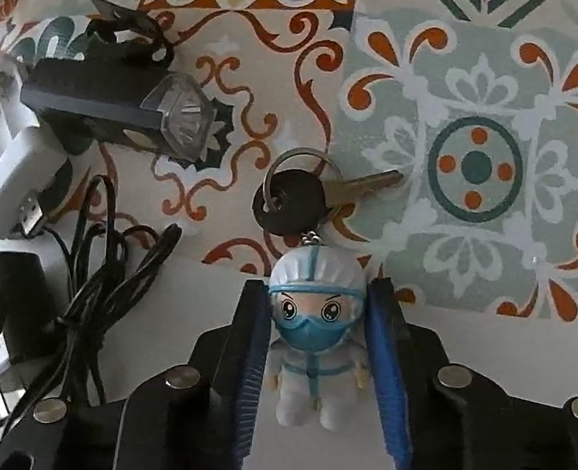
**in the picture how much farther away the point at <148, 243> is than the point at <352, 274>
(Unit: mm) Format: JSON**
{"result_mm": 38}

